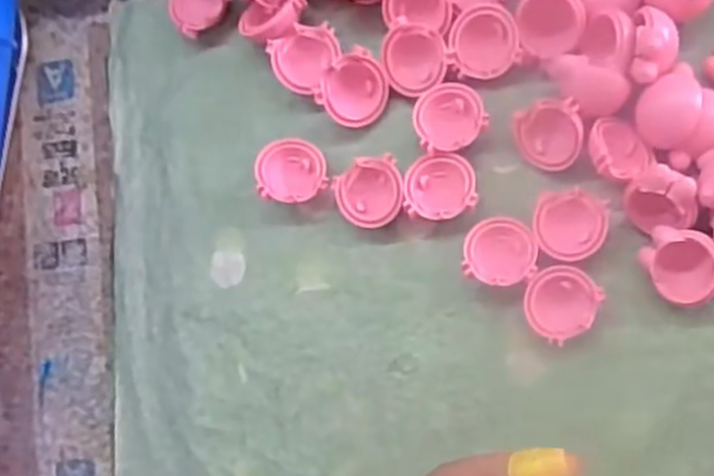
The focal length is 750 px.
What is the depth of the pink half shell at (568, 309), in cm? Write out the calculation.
Endpoints: (523, 300), (603, 300)
Physical size ≈ 3.3 cm
Size in pixels = 603 − 523 = 80 px
Distance from the camera = focal length × physical size / size in pixels = 750 × 3.3 / 80 = 30.9 cm
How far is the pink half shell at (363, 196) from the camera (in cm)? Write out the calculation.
Endpoints: (367, 156), (367, 229)
Physical size ≈ 3.1 cm
Size in pixels = 229 − 156 = 73 px
Distance from the camera = focal length × physical size / size in pixels = 750 × 3.1 / 73 = 31.8 cm
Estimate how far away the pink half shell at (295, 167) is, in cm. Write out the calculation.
Endpoints: (253, 171), (327, 171)
Physical size ≈ 3.2 cm
Size in pixels = 327 − 253 = 74 px
Distance from the camera = focal length × physical size / size in pixels = 750 × 3.2 / 74 = 32.4 cm
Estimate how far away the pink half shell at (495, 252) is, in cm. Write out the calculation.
Endpoints: (462, 252), (538, 252)
Physical size ≈ 3.2 cm
Size in pixels = 538 − 462 = 76 px
Distance from the camera = focal length × physical size / size in pixels = 750 × 3.2 / 76 = 31.6 cm
